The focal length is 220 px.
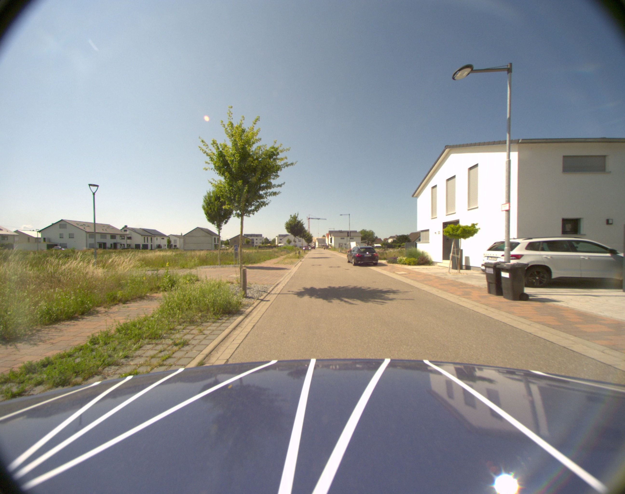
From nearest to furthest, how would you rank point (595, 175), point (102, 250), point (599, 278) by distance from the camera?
point (599, 278)
point (595, 175)
point (102, 250)

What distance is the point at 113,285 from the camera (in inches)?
272

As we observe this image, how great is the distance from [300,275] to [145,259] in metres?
12.7

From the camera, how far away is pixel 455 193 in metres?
13.4

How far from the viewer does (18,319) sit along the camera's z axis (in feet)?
14.2

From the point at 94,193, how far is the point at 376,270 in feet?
62.6

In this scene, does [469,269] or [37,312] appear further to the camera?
[469,269]

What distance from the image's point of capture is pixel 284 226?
94.7ft

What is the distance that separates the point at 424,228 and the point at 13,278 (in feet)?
68.8

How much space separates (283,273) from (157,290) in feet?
22.6

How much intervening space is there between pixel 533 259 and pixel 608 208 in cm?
608

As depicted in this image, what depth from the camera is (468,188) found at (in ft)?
39.9

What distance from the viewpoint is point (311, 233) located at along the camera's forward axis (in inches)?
2566

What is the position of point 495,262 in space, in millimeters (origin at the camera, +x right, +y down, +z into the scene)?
(6344, 456, 7665)

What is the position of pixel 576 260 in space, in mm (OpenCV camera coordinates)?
(8043, 338, 6716)

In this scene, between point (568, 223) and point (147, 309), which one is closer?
point (147, 309)

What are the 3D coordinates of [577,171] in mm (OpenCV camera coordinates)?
(11045, -3236, 9174)

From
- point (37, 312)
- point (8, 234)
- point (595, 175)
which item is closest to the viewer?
point (37, 312)

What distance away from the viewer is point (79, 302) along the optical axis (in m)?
4.94

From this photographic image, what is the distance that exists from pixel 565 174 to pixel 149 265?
23.7 meters

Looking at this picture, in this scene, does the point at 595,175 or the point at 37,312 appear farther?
the point at 595,175

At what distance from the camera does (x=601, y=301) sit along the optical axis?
18.9 ft

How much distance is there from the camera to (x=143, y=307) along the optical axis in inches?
227
